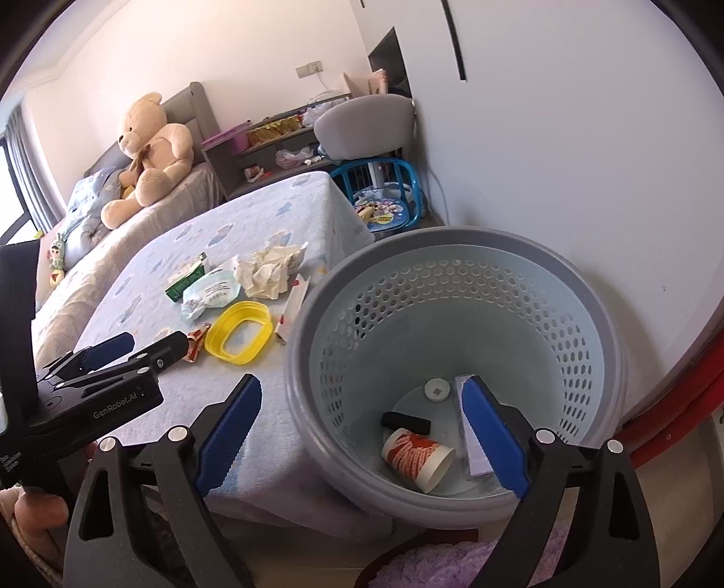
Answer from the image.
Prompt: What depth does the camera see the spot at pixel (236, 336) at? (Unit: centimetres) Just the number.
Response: 27.2

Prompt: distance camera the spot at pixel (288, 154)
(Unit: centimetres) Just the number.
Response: 123.3

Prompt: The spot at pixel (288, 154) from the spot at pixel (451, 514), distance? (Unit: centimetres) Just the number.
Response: 148.1

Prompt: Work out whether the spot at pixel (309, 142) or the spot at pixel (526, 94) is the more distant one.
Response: spot at pixel (309, 142)

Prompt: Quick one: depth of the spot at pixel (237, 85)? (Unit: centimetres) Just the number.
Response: 134.0

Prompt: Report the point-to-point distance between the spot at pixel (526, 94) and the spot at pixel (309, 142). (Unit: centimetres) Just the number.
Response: 146.1

